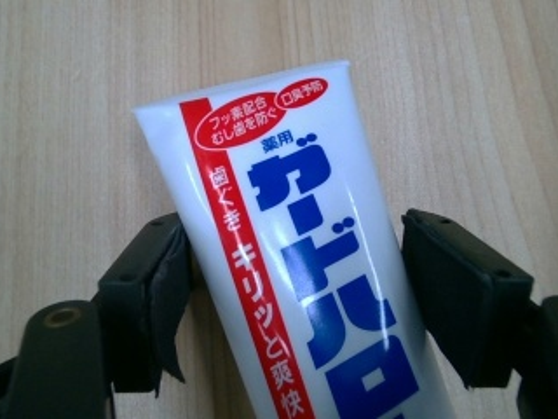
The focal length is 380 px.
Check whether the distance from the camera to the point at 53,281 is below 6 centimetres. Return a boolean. false
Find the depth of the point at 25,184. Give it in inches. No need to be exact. 4 inches.
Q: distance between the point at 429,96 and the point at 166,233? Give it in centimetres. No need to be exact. Approximately 9 centimetres.
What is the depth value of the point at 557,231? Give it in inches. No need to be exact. I'd say 5 inches.
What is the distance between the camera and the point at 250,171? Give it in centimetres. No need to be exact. 8 centimetres or so.
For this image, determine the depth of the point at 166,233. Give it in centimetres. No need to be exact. That's 8 centimetres.
